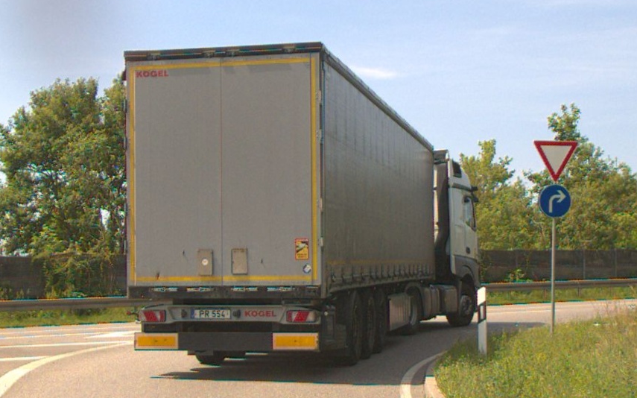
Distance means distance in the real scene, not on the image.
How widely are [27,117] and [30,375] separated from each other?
119 ft

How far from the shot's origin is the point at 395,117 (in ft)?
71.0

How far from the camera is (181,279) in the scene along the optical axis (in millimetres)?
14684

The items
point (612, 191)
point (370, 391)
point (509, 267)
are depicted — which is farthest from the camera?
point (612, 191)

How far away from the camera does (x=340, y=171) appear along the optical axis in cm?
1530

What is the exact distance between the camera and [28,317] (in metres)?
36.1

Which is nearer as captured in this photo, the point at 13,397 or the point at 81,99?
the point at 13,397

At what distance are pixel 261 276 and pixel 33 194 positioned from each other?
1443 inches

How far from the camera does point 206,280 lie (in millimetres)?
14687

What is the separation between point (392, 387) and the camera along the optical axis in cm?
1418

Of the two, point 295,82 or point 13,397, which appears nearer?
point 13,397

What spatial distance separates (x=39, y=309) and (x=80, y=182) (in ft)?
33.9

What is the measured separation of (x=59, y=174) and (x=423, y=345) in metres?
31.8

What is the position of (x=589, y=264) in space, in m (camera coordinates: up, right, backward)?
(-2.66, 11.57, -51.75)

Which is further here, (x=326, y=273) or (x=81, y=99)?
(x=81, y=99)

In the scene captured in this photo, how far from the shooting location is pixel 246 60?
48.2 ft

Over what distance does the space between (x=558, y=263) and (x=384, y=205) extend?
105 feet

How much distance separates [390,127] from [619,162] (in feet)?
124

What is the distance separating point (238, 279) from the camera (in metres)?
14.6

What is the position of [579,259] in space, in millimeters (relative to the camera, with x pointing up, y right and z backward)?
(-2483, 11052, -51468)

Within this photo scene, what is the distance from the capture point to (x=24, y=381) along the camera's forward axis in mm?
14624

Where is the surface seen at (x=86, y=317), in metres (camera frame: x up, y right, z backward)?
(-3.45, -7.10, -36.60)

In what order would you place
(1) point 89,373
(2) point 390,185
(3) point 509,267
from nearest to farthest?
(1) point 89,373
(2) point 390,185
(3) point 509,267
